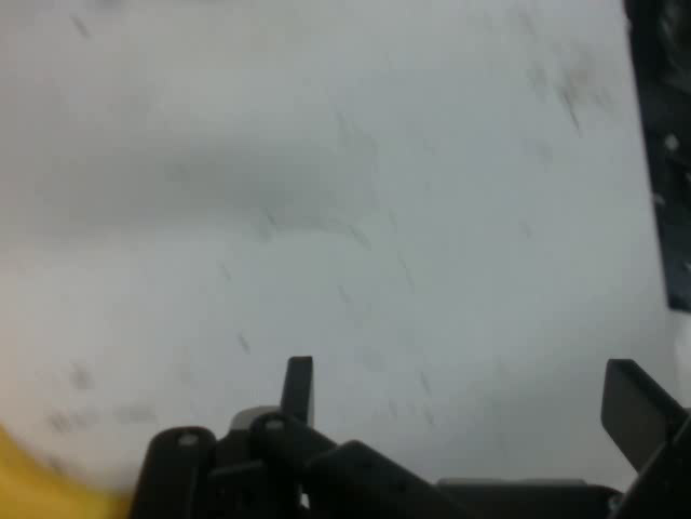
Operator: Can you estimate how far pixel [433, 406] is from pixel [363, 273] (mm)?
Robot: 81 millimeters
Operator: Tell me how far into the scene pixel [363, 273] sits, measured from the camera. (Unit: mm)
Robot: 338 millimeters
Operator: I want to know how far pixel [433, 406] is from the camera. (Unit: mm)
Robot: 349 millimeters
